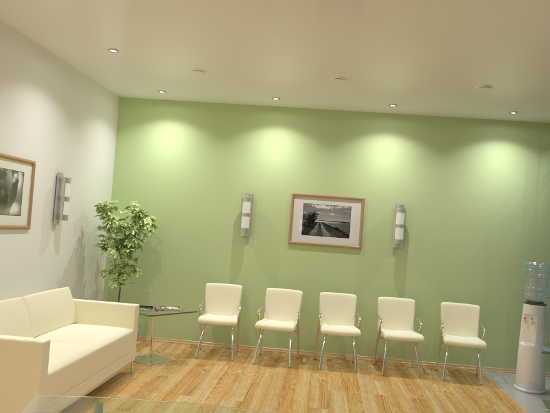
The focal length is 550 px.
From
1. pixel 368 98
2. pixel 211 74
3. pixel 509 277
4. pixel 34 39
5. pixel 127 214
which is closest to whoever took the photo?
pixel 34 39

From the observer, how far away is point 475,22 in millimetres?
4182

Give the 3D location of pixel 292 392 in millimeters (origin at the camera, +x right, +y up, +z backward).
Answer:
(182, -1923, -5722)

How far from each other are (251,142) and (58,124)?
8.34ft

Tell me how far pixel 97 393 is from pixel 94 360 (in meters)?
0.51

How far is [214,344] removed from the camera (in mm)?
7589

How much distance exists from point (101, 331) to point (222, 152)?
10.2ft

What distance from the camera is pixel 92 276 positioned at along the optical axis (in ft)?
24.2

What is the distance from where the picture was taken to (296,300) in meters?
7.27

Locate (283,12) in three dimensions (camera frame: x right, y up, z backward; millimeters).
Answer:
(69, 1500, -4321)

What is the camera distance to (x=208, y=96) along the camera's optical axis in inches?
290

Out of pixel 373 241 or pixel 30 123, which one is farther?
pixel 373 241

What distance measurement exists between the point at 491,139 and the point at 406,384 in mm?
3427

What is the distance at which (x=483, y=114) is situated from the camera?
7.17 metres

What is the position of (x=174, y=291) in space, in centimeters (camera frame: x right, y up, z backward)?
(-139, -118, -768)

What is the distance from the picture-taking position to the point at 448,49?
15.9 ft

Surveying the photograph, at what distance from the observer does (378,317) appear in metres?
7.19

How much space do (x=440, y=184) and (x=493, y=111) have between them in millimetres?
1160

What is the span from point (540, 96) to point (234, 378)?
4.60 metres

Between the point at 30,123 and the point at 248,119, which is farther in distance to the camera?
the point at 248,119

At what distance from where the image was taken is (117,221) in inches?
273

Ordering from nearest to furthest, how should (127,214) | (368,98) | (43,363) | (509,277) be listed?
1. (43,363)
2. (368,98)
3. (509,277)
4. (127,214)

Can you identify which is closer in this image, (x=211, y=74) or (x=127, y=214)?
(x=211, y=74)
